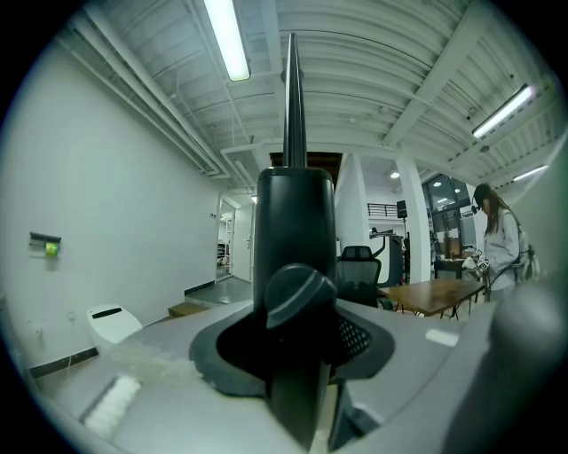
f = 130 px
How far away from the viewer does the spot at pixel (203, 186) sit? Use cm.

Roughly 230.1 centimeters.

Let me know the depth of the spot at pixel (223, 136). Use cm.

Roughly 178.2 centimeters.

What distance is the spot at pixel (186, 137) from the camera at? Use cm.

Roughly 132.2 centimeters.

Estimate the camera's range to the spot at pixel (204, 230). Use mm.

Roughly 2412 millimeters.

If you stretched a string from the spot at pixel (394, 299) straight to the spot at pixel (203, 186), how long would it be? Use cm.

Roughly 316.8 centimeters.

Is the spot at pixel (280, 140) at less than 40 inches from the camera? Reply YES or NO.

NO.

